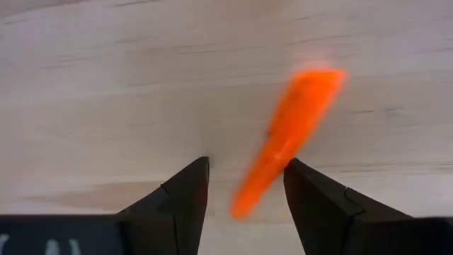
Input: Where is the orange marker seen at 315,84 relative to my fingertips, in my own frame?
[A] right: 0.017 meters; up: 0.044 meters; back: 0.026 meters
[B] right: 0.017 meters; down: 0.044 meters; back: 0.026 meters
Output: [A]
